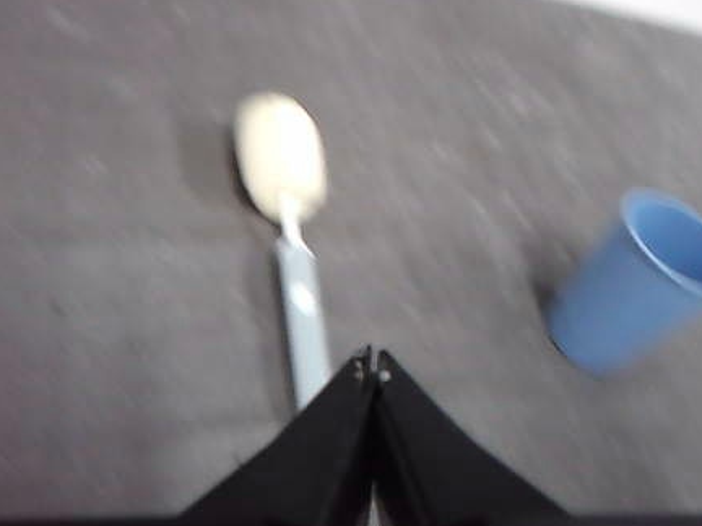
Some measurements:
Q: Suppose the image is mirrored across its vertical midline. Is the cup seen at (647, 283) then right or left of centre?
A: left
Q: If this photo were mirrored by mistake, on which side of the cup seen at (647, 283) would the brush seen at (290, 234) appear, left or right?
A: right
